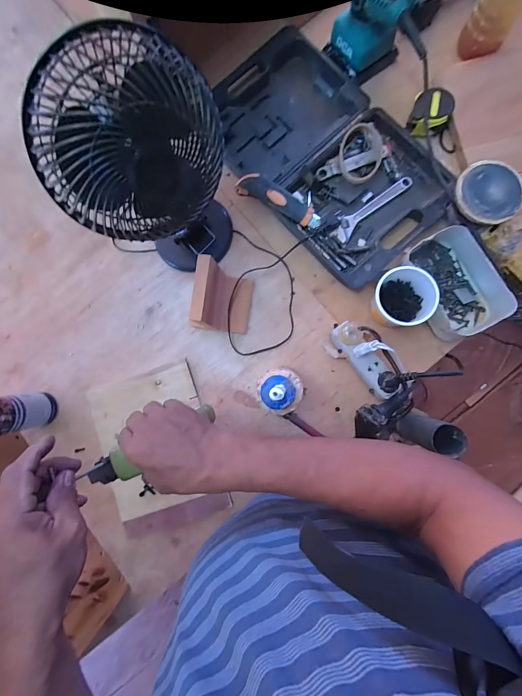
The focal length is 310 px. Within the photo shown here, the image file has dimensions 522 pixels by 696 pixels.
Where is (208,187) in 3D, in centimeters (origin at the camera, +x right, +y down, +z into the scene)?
(-7.0, -21.3, 40.6)

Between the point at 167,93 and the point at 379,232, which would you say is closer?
the point at 167,93

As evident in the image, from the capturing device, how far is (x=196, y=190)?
398mm

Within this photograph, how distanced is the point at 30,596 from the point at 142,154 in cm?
41.2

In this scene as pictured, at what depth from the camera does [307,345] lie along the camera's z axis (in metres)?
0.558

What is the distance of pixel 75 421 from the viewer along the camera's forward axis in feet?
1.925

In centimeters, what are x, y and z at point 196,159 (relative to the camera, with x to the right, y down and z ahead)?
(-7.8, -22.7, 36.9)

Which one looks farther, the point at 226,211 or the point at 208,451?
the point at 226,211

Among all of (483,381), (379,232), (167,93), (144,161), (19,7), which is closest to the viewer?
(167,93)

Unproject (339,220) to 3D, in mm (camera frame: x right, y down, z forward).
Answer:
(139, -226, 545)

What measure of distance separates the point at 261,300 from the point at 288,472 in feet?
1.126

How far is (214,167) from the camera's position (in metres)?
0.392

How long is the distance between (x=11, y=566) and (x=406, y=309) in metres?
0.570

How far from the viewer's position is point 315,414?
0.547 meters

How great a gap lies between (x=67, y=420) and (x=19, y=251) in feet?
1.120

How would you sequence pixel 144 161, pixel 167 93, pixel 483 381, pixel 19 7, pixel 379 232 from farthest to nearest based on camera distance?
pixel 483 381 > pixel 19 7 > pixel 379 232 > pixel 144 161 > pixel 167 93

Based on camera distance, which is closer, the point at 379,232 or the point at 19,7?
the point at 379,232

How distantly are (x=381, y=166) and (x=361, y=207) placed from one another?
8.0 cm

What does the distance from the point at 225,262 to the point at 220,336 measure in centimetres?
14.2

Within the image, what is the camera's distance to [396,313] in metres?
0.518

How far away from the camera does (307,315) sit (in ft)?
1.844

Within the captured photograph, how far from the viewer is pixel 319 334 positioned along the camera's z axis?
1.825ft

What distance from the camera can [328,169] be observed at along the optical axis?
22.33 inches
